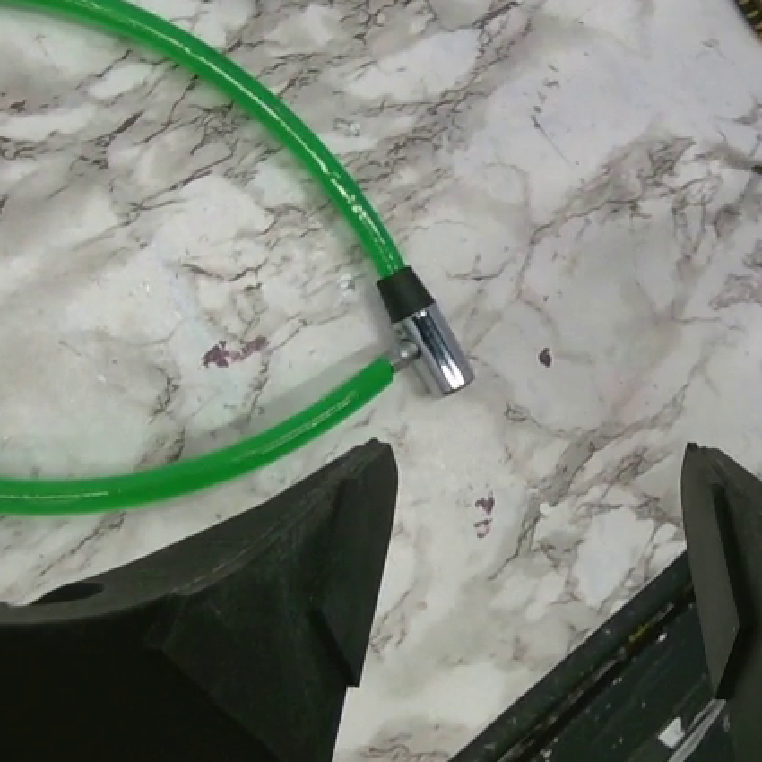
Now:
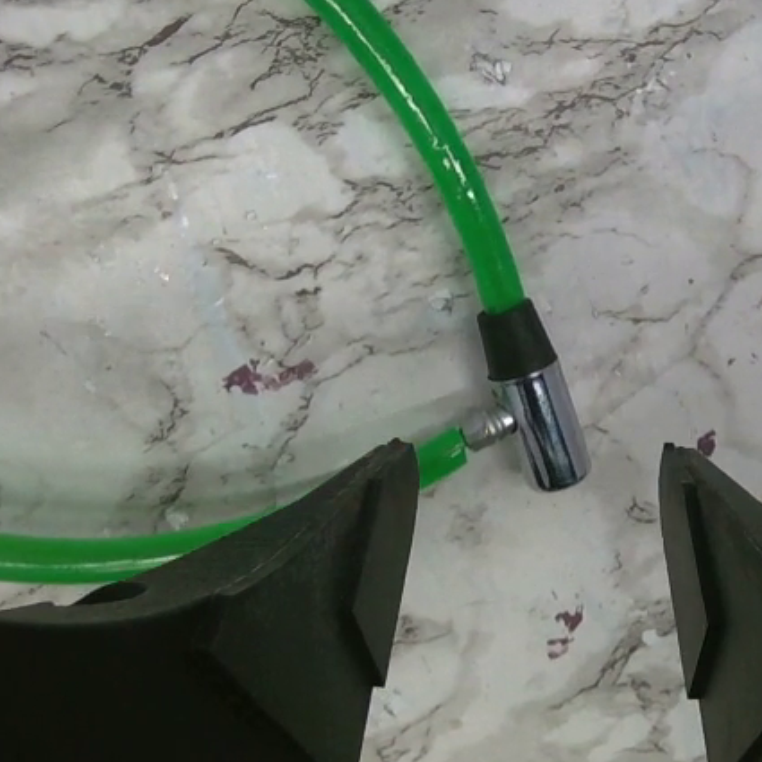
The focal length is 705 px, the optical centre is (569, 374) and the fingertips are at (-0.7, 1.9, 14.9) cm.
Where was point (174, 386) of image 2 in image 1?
[166, 368]
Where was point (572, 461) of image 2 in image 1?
[461, 371]
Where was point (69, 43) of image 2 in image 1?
[59, 137]
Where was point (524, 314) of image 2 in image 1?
[407, 274]
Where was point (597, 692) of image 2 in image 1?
[519, 559]
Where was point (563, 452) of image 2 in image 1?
[454, 365]
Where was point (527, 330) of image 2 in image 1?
[411, 284]
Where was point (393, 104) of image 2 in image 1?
[295, 150]
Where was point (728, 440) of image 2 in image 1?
[559, 353]
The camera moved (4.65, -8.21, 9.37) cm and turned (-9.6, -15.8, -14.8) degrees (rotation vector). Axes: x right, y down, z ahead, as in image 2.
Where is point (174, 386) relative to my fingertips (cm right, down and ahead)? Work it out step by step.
Match in image 1: (166, 368)
Lens distortion: small
Corrected for the turn = (166, 368) rotated by (9.6, 15.8, 14.8) degrees = (413, 185)
Disparity in x = 413 - 174 = 239 px
Pixels from centre = 413 - 569 = -156 px
Depth = (focal length · move right - pixels from centre · move ahead) / disparity = (705 · 4.65 - (-156) · 9.37) / 239 = (3278.25 - (-1461.72)) / 239 = 4739.97 / 239 = 19.8 cm
Right of the camera = (x - centre x) · depth / focal length = (174 - 569) · 19.8 / 705 = -11.1 cm
Down from the camera = (y - centre y) · depth / focal length = (386 - 374) · 19.8 / 705 = 0.3 cm
From the fingertips = (right, down, depth) - fingertips = (-11.1, 0.3, 19.8) - (-0.7, 1.9, 14.9) = (-10.4, -1.6, 4.9) cm
Between the fingers? no
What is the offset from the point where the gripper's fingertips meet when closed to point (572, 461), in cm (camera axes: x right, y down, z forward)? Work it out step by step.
Match in image 1: (461, 371)
Lens distortion: small
Corrected for the turn = (461, 371) rotated by (9.6, 15.8, 14.8) degrees = (675, 250)
Disparity in y = 250 - 461 = -211 px
Pixels from centre = 250 - 374 = -124 px
Depth = (focal length · move down - pixels from centre · move ahead) / disparity = (705 · (-8.21) - (-124) · 9.37) / (-211) = (-5788.05 - (-1161.88)) / (-211) = -4626.17 / (-211) = 21.9 cm
Right of the camera = (x - centre x) · depth / focal length = (572 - 569) · 21.9 / 705 = 0.1 cm
Down from the camera = (y - centre y) · depth / focal length = (461 - 374) · 21.9 / 705 = 2.7 cm
From the fingertips = (right, down, depth) - fingertips = (0.1, 2.7, 21.9) - (-0.7, 1.9, 14.9) = (0.8, 0.8, 7.0) cm
Between the fingers? no
